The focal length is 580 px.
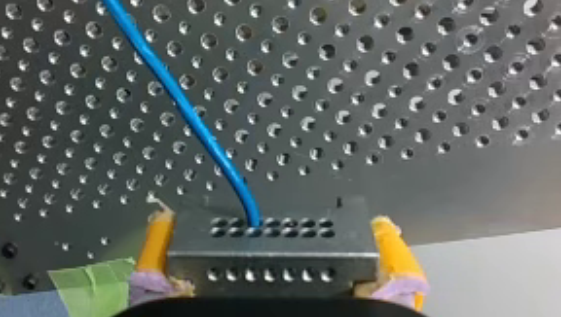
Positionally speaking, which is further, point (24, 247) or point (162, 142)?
point (24, 247)

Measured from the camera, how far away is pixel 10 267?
42.5 centimetres

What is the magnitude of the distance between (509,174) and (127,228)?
0.792 feet

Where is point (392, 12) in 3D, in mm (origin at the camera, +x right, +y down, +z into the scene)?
(56, -73, 294)

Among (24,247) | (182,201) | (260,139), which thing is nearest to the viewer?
(260,139)

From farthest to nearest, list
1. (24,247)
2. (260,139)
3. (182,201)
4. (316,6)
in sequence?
(24,247) > (182,201) > (260,139) > (316,6)

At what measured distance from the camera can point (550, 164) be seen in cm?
33.0

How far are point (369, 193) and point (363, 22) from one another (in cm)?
10.7

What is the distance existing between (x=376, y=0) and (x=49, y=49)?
0.596ft

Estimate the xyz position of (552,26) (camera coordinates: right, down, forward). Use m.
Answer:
(0.132, -0.065, 0.289)

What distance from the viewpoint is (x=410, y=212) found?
358 mm

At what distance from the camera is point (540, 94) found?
30.8 cm

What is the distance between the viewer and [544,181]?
0.34m

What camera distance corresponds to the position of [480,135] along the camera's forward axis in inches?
12.77

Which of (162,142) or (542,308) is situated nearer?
(162,142)

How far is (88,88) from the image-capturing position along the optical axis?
33.7 cm

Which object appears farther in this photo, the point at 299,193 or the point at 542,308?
the point at 542,308

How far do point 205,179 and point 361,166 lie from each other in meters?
0.10

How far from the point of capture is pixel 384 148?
1.103 ft

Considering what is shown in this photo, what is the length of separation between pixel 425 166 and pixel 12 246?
28.8cm

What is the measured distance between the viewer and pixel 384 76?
0.31m

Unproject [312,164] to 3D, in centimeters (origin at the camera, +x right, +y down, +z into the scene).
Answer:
(1.9, 0.3, 34.7)

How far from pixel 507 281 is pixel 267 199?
0.16 metres
